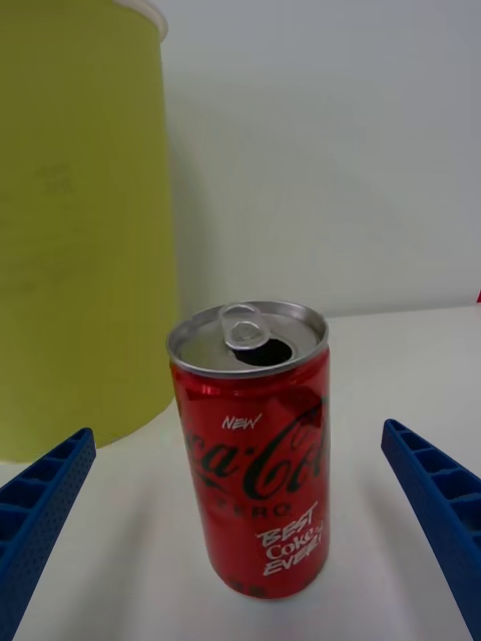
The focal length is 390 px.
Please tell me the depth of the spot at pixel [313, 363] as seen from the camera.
11 centimeters

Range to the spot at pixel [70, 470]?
13 centimeters

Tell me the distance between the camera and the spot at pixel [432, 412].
24 centimeters

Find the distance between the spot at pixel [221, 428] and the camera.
11 centimeters

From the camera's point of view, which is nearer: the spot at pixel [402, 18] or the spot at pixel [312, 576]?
The spot at pixel [312, 576]

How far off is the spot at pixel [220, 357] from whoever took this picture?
12 centimeters

